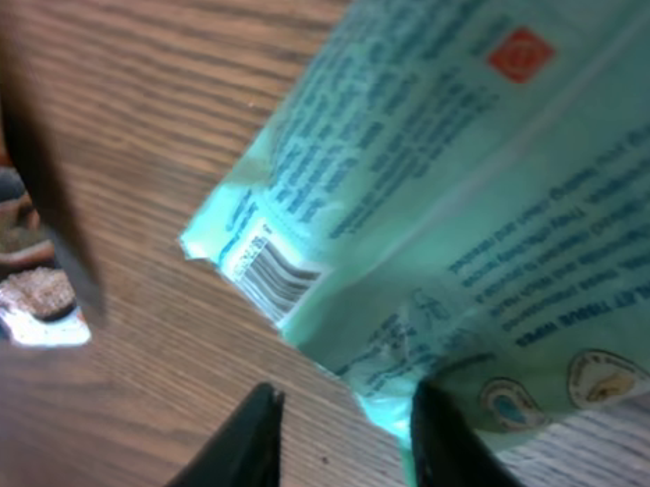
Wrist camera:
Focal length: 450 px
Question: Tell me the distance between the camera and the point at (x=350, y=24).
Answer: Looks like 81 mm.

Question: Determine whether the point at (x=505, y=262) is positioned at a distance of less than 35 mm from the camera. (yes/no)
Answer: No

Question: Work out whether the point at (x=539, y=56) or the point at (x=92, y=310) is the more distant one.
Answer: The point at (x=92, y=310) is the more distant one.

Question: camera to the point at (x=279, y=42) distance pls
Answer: Estimated at 91 mm.

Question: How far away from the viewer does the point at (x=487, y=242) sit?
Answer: I'd say 73 mm.

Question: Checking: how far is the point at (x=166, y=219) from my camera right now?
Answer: Its depth is about 126 mm.

